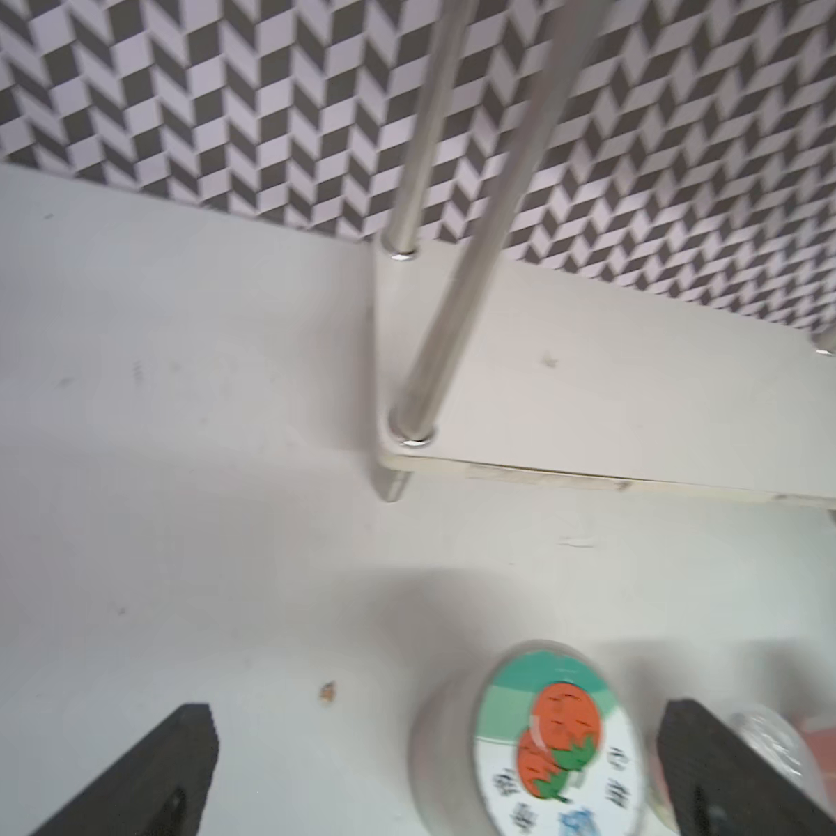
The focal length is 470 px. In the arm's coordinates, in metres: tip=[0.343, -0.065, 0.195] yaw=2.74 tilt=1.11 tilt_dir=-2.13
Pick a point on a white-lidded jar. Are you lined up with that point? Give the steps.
White-lidded jar: pixel (526, 756)
Going straight down, the gripper lands at: (314, 768)
Offset right in the image ≈ 0.074 m
Offset up in the image ≈ 0.000 m
Image right, in the arm's axes = (cos(yaw), sin(yaw)) = (cos(2.74), sin(2.74)) = (-0.920, 0.391)
Image up, in the arm's axes = (-sin(yaw), cos(yaw)) = (-0.391, -0.920)
Move = offset right * image right + offset up * image up = 0.074 * (-0.920, 0.391) + 0.000 * (-0.391, -0.920) = (-0.068, 0.029) m
Goal = tip + move = (0.343, -0.065) + (-0.068, 0.029) = (0.275, -0.036) m
Length of the move = sqrt((-0.068)^2 + 0.029^2) = 0.074 m
Lined up (within 0.02 m)? 0.074 >= 0.02, so no
